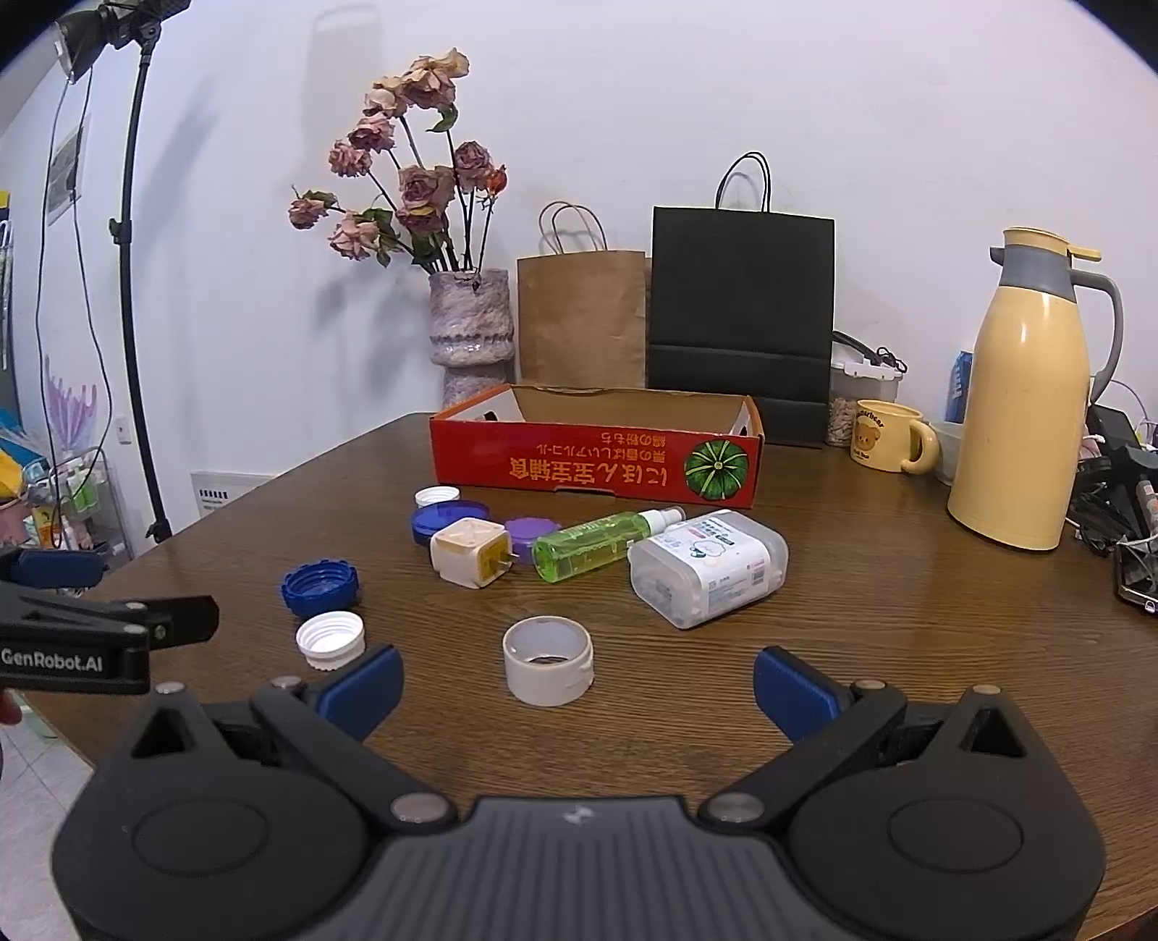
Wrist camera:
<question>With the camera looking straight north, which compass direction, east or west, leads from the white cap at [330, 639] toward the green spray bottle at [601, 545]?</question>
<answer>east</answer>
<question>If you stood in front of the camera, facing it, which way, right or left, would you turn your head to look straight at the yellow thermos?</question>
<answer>left</answer>
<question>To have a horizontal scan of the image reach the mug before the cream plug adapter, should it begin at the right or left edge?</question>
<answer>right</answer>
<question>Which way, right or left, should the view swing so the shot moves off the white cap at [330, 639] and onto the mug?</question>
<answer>right</answer>
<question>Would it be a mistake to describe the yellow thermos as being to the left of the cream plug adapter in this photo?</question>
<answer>yes</answer>
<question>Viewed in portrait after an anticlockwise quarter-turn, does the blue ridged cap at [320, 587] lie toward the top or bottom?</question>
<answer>bottom</answer>
